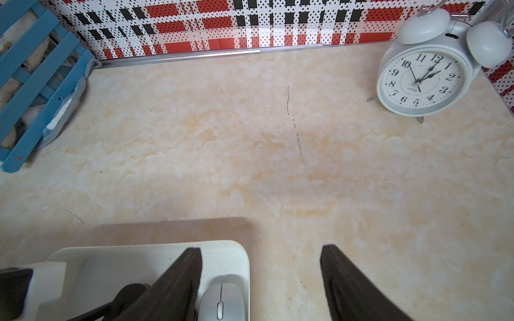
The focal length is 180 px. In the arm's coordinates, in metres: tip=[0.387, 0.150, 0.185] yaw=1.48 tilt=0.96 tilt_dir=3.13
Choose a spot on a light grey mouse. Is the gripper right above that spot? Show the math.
Light grey mouse: at (222, 303)
Spot straight below the gripper: (271, 262)
Error right in the image ~ -0.059 m
Error up in the image ~ -0.040 m
Image right, in the arm's axes = (cos(yaw), sin(yaw)) = (cos(1.48), sin(1.48)) = (0.091, 0.996)
Image up, in the arm's axes = (-sin(yaw), cos(yaw)) = (-0.996, 0.091)
Move = error right * image right + error up * image up = -0.059 * (0.091, 0.996) + (-0.040) * (-0.996, 0.091) = (0.034, -0.062) m
Target = tip + move = (0.387, 0.150) + (0.034, -0.062) = (0.421, 0.088) m
Distance to move = sqrt(0.034**2 + (-0.062)**2) = 0.071 m
Lined up (within 0.02 m)? 0.071 >= 0.02, so no
